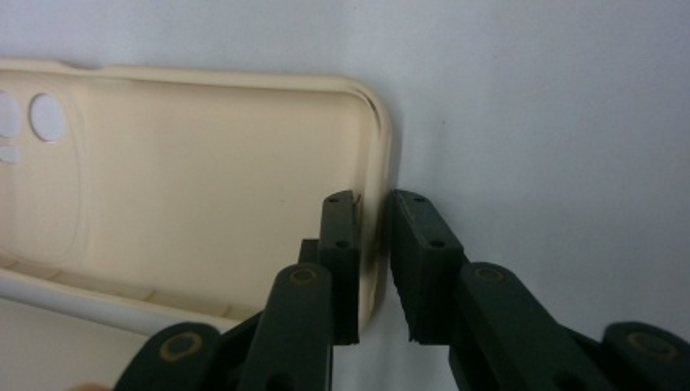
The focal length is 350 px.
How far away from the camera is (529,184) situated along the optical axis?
0.103 meters

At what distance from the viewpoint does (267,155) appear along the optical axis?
102 millimetres

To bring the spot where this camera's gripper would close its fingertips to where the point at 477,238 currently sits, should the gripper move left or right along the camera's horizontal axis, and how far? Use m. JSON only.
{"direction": "right", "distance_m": 0.032}

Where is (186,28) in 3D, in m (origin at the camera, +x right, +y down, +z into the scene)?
(-0.053, -0.056, 0.118)

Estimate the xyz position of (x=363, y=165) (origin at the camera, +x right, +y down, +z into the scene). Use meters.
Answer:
(0.005, -0.008, 0.097)

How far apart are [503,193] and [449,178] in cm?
1.6

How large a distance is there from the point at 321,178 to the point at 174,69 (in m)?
0.061

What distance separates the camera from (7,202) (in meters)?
0.149

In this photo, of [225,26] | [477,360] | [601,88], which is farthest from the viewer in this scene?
[225,26]

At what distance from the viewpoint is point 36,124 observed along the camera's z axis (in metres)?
0.137

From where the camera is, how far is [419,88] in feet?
0.346

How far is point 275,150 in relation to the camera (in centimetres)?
10.1

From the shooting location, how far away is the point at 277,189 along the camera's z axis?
0.340ft

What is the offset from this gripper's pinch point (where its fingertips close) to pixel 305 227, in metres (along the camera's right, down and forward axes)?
(-0.021, 0.002, -0.009)

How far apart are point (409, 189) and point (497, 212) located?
2.7 centimetres

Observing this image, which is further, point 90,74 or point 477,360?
point 90,74

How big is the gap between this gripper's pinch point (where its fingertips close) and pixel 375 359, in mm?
52

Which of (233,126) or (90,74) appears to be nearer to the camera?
(233,126)

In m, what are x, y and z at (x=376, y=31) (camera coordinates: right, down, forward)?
(0.010, -0.049, 0.105)

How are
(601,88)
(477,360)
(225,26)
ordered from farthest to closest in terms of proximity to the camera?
(225,26), (601,88), (477,360)

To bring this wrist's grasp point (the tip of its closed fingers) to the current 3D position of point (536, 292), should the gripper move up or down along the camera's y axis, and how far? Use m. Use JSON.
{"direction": "down", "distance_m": 0.022}

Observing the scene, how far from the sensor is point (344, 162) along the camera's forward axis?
98 millimetres

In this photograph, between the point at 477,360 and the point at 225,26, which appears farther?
the point at 225,26

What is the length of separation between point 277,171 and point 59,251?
102mm

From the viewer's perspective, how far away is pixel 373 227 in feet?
0.313

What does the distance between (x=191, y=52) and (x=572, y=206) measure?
130mm
